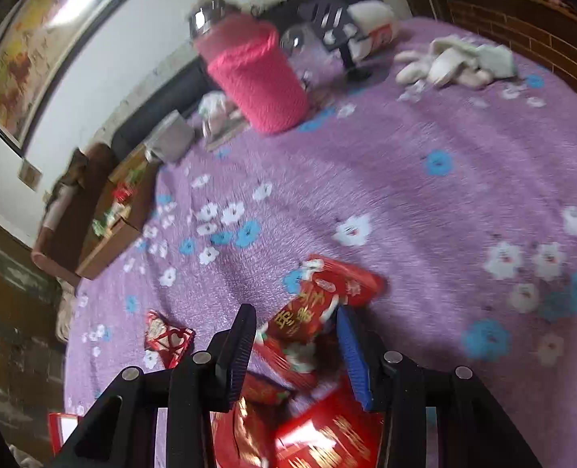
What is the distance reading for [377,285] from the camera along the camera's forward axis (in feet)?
0.414

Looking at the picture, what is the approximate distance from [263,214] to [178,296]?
0.111m

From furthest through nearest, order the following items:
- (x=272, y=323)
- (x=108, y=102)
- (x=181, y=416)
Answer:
(x=108, y=102) > (x=272, y=323) > (x=181, y=416)

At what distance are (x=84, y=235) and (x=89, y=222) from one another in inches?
3.65

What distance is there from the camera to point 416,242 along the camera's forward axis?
133 millimetres

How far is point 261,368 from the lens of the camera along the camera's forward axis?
5.47 inches

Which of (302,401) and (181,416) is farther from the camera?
(302,401)

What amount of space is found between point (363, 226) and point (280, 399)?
0.118 metres

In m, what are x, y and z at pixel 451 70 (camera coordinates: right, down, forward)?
(0.154, -0.161, 0.159)

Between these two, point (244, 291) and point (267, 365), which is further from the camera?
point (244, 291)

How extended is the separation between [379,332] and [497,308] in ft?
0.225

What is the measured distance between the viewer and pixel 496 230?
11.0 centimetres

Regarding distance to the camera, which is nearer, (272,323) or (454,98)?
(272,323)

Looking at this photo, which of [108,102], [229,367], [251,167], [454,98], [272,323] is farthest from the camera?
[108,102]

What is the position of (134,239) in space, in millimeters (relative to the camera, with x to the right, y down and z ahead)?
(-234, 5, 323)

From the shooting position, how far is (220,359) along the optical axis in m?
0.076

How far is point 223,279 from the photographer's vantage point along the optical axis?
190mm

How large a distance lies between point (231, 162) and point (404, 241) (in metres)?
0.222

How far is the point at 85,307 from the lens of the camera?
1.065 ft

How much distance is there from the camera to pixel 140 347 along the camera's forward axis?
0.205 m

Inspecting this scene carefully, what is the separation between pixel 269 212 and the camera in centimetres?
20.7

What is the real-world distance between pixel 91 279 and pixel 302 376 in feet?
1.486

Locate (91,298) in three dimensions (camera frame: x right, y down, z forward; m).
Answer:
(-0.350, 0.108, 0.325)
